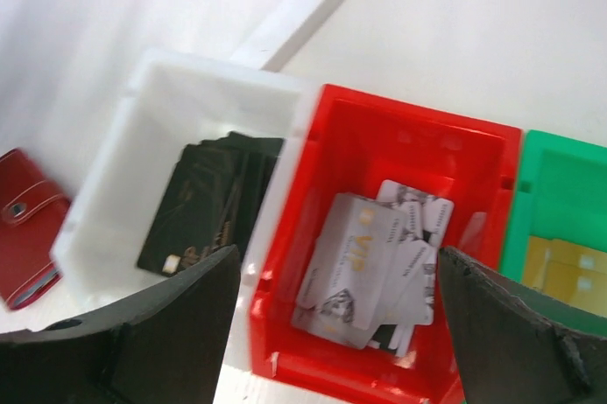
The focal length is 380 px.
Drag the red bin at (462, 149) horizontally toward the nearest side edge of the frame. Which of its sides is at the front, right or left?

right

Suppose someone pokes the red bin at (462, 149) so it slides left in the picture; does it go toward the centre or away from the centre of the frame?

toward the centre

